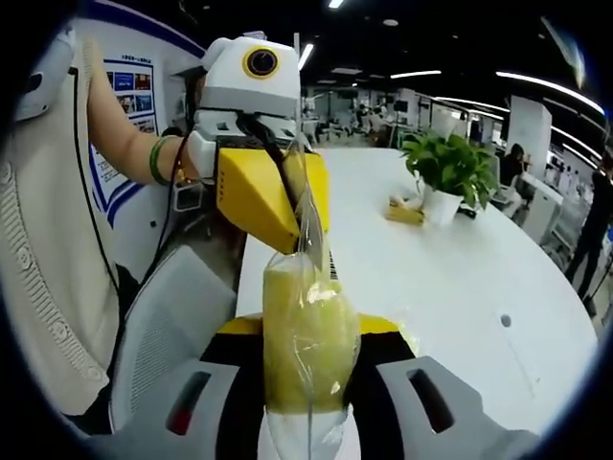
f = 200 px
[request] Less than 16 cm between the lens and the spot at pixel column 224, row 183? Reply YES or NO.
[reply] YES
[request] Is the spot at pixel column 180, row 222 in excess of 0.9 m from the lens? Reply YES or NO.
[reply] YES
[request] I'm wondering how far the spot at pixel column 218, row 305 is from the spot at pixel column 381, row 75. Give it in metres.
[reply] 6.214 m
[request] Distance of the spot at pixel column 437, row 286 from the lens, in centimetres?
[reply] 40.1 cm
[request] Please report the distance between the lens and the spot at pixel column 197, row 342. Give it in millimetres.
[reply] 270 mm
